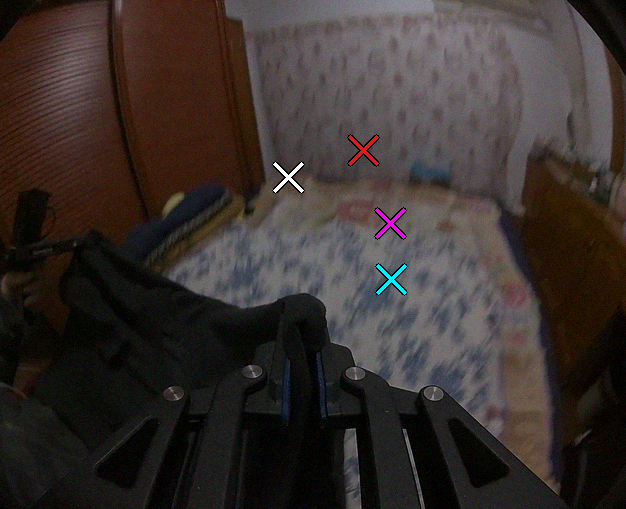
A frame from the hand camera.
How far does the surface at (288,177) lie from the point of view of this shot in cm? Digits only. 166.1
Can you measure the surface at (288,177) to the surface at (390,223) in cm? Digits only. 83.7
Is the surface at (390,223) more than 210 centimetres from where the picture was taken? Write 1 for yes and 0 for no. 0
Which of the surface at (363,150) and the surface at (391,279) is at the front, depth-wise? surface at (391,279)
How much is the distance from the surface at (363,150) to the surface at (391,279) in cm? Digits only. 193.0
